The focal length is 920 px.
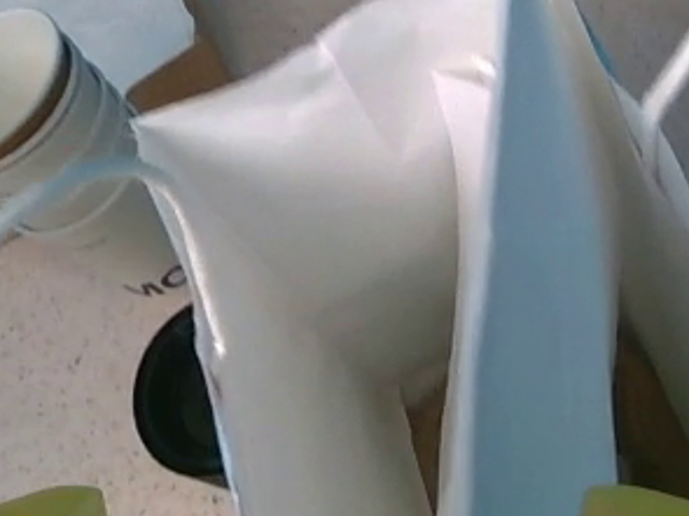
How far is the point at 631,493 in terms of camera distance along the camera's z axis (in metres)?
0.088

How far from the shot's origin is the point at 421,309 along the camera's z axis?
1.155 feet

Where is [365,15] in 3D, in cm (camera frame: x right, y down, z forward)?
(0.5, -6.1, 22.6)

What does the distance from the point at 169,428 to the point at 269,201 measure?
0.226m

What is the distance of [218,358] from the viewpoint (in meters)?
0.202

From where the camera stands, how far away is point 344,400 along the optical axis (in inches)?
13.33

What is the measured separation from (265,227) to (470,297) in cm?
13.0

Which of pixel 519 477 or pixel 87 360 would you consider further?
pixel 87 360

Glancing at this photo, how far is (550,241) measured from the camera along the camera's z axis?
0.174 m

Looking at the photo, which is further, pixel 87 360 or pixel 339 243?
pixel 87 360

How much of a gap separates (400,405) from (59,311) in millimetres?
263

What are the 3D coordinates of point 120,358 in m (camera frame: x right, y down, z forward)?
(-0.132, 0.059, 0.543)

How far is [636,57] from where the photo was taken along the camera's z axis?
506 mm

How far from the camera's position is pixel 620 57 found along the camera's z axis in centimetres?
51.0

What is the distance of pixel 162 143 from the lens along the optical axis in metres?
0.237

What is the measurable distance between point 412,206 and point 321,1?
0.379 meters

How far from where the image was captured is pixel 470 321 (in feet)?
0.480

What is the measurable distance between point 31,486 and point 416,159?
36.3 cm

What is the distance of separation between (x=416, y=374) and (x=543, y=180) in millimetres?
241

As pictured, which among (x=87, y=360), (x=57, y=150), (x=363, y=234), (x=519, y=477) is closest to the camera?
(x=519, y=477)

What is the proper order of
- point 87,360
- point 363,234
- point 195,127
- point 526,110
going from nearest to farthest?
point 526,110, point 195,127, point 363,234, point 87,360

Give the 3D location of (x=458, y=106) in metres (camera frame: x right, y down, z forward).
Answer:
(0.031, -0.042, 0.248)
